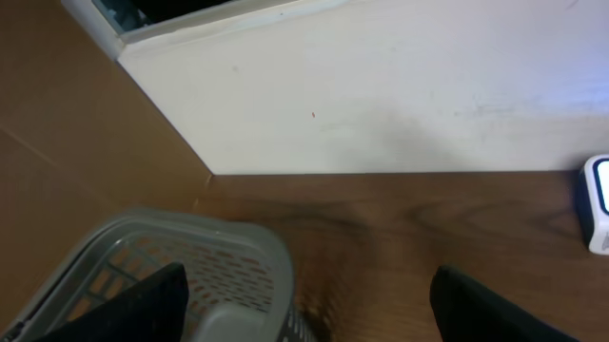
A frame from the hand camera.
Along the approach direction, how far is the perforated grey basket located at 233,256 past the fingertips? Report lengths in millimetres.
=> 194mm
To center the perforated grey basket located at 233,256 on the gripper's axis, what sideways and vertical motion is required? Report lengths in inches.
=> left by 3.2in / down by 6.4in
